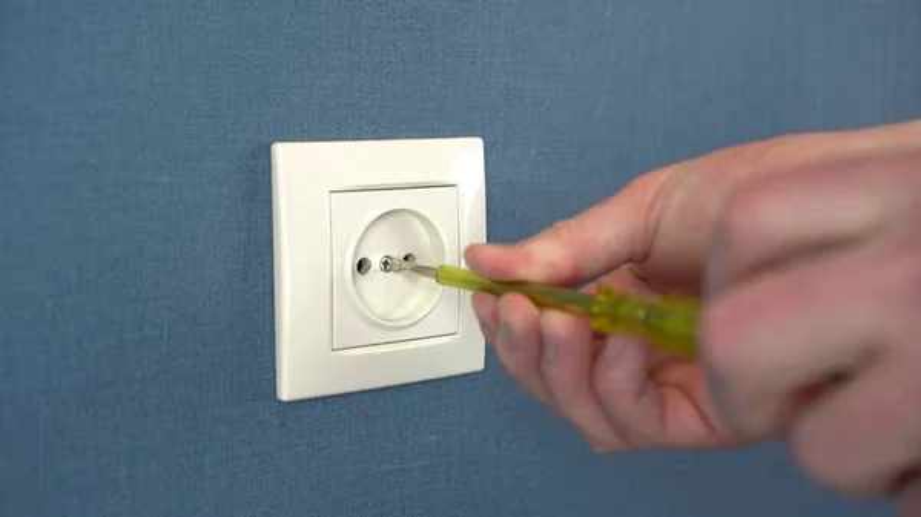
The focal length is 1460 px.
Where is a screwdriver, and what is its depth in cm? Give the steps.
Position in the image: (597, 307)
Endpoints: (392, 261), (696, 329)
Size in pixels = sqrt((696 - 392)^2 + (329 - 261)^2) = 312 px
Physical size ≈ 8.5 cm
Depth = focal length * physical size / size in pixels = 1460 * 8.5 / 312 = 39.8 cm
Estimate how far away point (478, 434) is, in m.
0.534
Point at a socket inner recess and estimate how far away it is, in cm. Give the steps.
Position in the image: (402, 284)
Endpoints: (389, 326), (404, 210)
Size in pixels = sqrt((404 - 389)^2 + (326 - 210)^2) = 117 px
Physical size ≈ 4.0 cm
Depth = focal length * physical size / size in pixels = 1460 * 4.0 / 117 = 49.9 cm
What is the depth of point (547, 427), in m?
0.551
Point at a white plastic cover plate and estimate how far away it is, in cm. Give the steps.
Position in the image: (349, 252)
Endpoints: (349, 390), (395, 141)
Size in pixels = sqrt((395 - 349)^2 + (390 - 141)^2) = 253 px
Physical size ≈ 8.5 cm
Depth = focal length * physical size / size in pixels = 1460 * 8.5 / 253 = 49.1 cm
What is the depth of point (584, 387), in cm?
45.5
